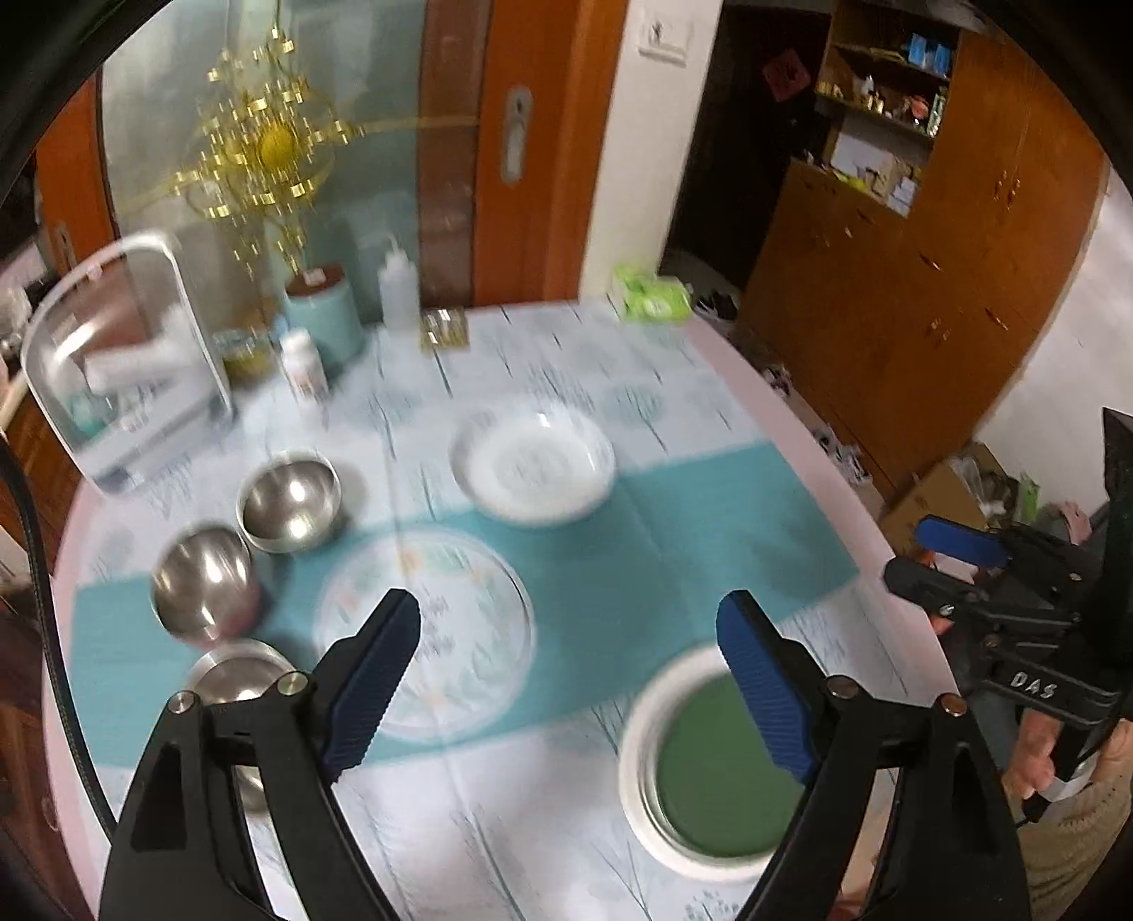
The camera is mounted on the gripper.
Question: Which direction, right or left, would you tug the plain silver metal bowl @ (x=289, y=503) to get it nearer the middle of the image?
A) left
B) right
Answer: B)

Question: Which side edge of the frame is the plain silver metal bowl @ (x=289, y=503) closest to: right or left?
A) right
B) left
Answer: B)

